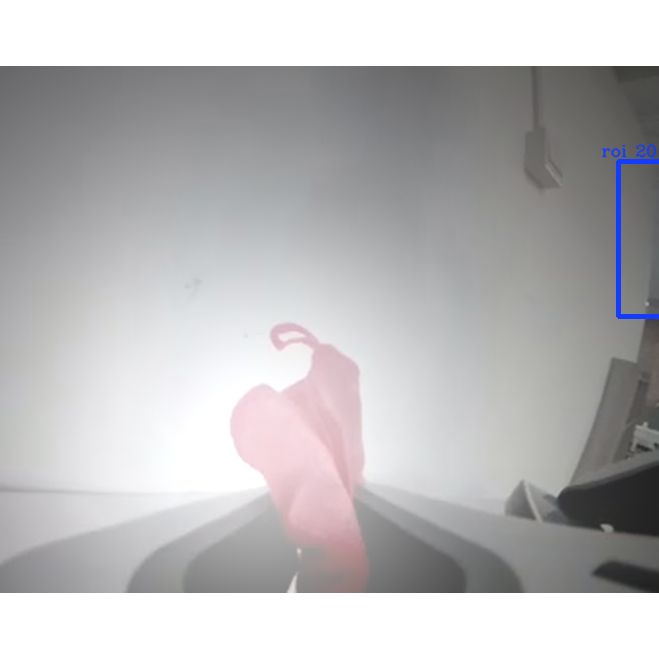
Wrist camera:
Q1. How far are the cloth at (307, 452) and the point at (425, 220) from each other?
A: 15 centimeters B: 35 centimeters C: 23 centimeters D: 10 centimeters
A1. B

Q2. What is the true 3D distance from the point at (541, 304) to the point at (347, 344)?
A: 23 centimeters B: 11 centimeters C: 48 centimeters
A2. C

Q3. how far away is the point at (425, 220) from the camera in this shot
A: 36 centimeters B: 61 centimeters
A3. A

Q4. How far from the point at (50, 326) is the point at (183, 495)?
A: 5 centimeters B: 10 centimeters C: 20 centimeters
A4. C

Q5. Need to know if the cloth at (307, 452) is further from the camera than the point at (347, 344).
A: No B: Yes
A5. A

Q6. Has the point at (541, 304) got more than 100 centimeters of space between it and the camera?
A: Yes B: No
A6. B

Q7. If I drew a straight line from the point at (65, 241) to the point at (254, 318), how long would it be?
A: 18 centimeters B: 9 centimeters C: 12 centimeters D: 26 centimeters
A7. A

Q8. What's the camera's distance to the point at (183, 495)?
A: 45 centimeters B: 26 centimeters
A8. B

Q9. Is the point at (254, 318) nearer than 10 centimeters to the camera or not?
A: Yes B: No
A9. B

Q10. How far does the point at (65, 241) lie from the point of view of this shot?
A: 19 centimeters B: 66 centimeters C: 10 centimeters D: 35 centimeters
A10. A

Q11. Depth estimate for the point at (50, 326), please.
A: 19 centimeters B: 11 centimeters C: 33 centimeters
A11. A

